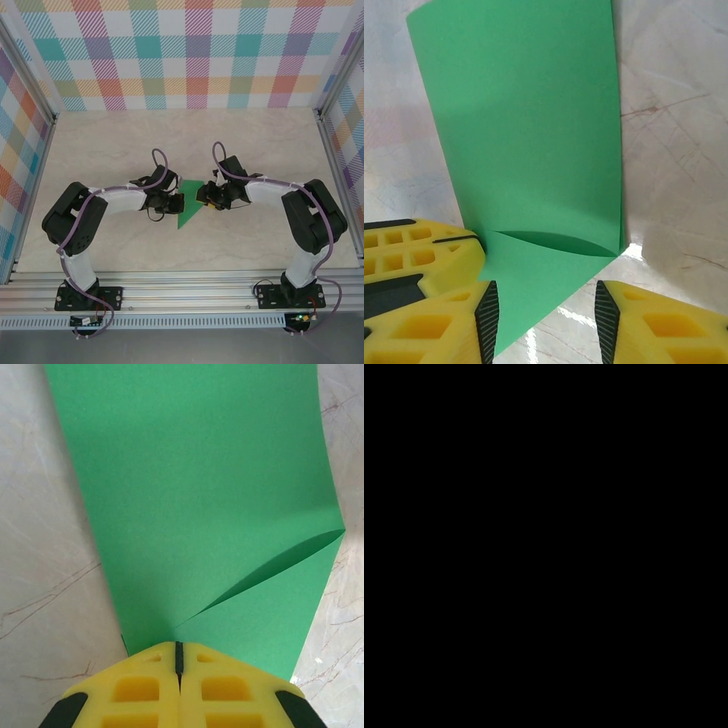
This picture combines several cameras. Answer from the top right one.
The gap from the gripper tips to the sheet at (522, 136) is around 6.0 cm.
